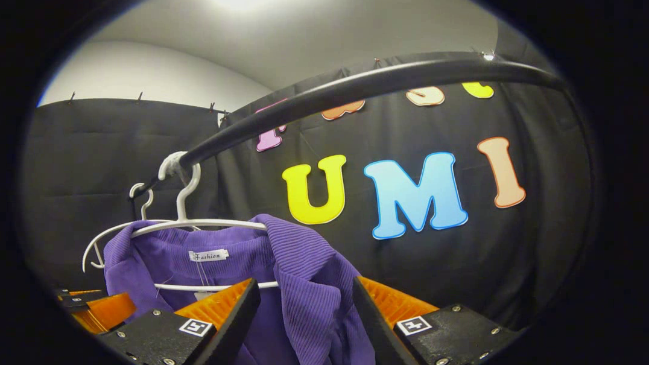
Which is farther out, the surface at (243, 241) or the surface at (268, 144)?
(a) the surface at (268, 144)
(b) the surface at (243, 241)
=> a
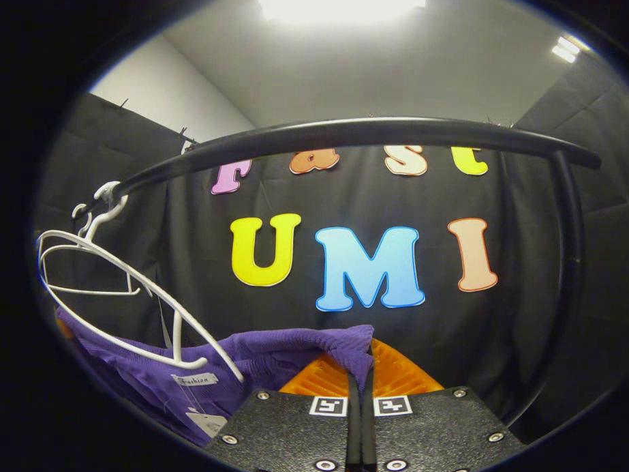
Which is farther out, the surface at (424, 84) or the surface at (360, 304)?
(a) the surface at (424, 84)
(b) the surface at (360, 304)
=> a
